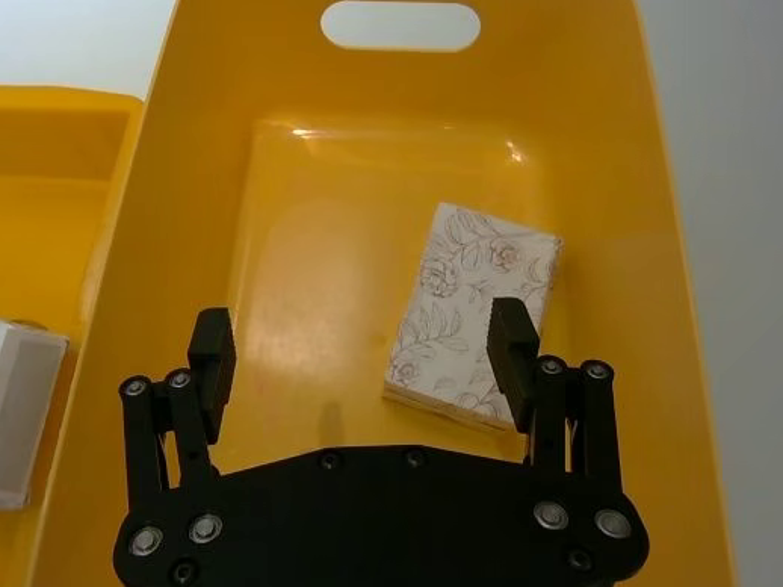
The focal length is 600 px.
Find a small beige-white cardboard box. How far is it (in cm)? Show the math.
Pixel: (472, 300)
Edge pixels: (445, 413), (501, 218)
Size in the image = √((501 − 445)² + (413 − 218)²) = 203 px
Physical size ≈ 10.2 cm
Depth = focal length × physical size ÷ size in the image = 600 × 10.2 ÷ 203 = 30.1 cm
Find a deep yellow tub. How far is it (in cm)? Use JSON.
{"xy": [171, 173], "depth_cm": 26.5}
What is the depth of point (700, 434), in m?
0.18
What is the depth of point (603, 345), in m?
0.26
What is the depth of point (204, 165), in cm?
30.2
